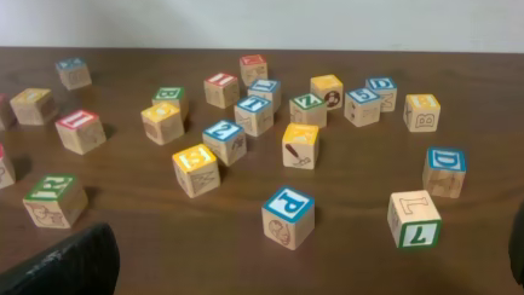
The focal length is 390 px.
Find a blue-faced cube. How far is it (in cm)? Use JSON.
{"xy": [288, 208], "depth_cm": 28.8}
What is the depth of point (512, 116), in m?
0.451
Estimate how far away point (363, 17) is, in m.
0.589
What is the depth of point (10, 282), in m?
0.067
